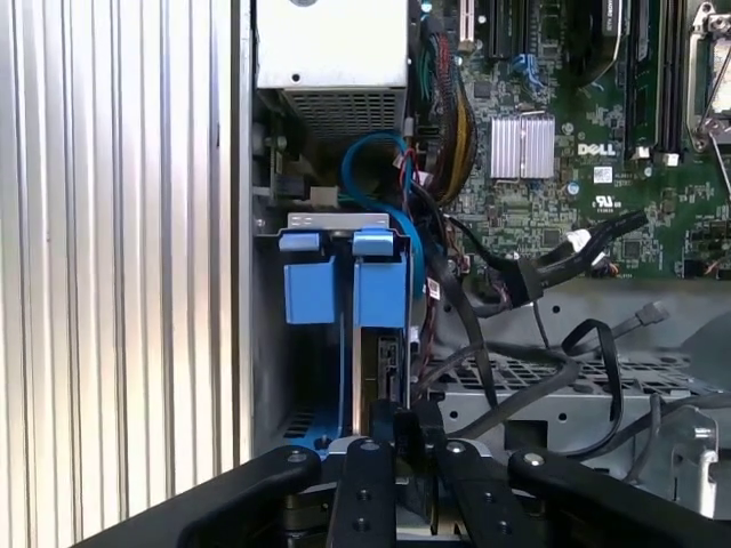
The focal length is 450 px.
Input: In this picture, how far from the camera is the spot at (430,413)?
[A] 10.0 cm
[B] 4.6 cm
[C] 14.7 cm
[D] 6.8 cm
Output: [C]
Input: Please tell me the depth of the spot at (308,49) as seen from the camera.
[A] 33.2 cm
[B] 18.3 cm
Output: [B]
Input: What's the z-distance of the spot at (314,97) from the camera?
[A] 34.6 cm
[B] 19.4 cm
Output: [B]
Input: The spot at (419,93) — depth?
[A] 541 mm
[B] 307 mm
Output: [B]
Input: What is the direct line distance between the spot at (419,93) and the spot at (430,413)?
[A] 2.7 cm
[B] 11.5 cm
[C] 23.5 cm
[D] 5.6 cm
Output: [C]
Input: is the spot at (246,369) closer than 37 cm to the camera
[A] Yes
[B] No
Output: [A]
